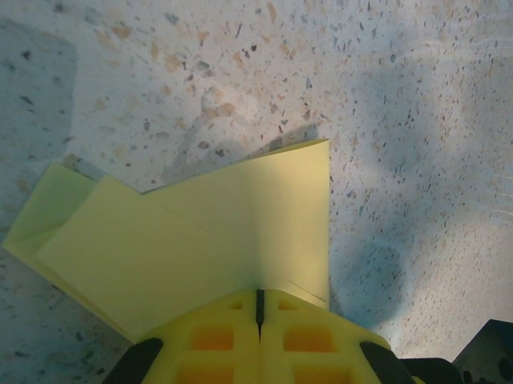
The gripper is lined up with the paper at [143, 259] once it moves 0.026 metres to the left and 0.029 metres up.
